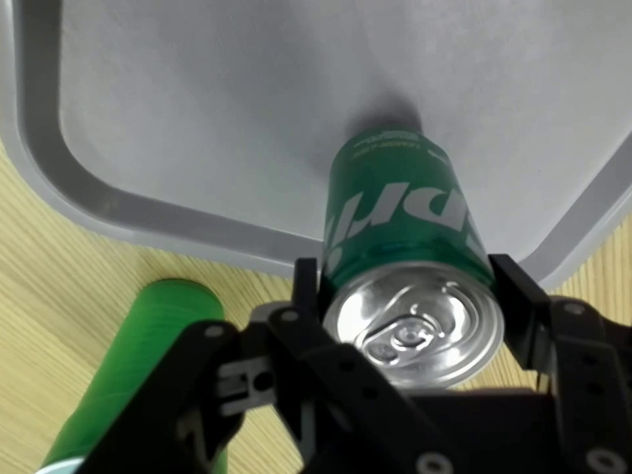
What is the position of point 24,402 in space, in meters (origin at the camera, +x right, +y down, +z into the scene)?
(-0.221, 0.125, 0.364)

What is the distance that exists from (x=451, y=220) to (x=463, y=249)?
15mm

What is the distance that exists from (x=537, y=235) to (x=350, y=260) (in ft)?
0.585

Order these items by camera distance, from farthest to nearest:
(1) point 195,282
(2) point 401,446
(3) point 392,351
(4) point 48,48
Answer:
1. (1) point 195,282
2. (4) point 48,48
3. (3) point 392,351
4. (2) point 401,446

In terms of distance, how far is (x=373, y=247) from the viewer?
0.467 ft

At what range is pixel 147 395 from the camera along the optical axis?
0.095 m

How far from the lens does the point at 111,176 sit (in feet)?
0.804

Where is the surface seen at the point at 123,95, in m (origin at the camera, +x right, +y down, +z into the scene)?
(-0.088, -0.065, 0.221)

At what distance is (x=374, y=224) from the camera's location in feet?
0.500

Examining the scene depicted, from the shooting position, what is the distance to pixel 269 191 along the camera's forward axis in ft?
0.835

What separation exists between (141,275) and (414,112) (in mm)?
183

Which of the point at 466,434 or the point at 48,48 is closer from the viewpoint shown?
the point at 466,434

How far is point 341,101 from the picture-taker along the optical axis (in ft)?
0.739

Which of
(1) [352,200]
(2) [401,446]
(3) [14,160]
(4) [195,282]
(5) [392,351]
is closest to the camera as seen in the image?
(2) [401,446]

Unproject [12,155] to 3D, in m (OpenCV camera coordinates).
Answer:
(-0.142, -0.038, 0.225)

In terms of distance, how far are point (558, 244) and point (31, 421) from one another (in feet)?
1.318

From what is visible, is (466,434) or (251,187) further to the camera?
(251,187)

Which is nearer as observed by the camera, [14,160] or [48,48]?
[48,48]

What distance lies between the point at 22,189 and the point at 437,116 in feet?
0.705

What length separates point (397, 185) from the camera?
6.61 inches

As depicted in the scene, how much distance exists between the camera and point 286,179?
0.821 feet

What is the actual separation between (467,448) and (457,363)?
0.218ft

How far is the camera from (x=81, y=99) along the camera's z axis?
0.221 m
